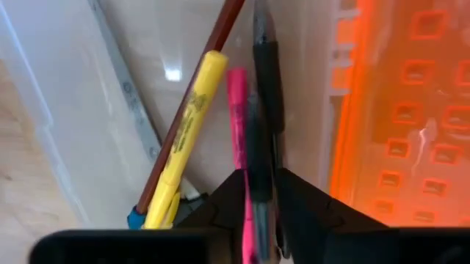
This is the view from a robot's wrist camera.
[request] Of the yellow highlighter at <186, 136> and the dark pen at <258, 149>, how many sit further left in the photo than the dark pen at <258, 149>: one or none?
[reply] one
[request] If you stood facing the lens, would the yellow highlighter at <186, 136> be on your right compared to the dark pen at <258, 149>?
[reply] yes
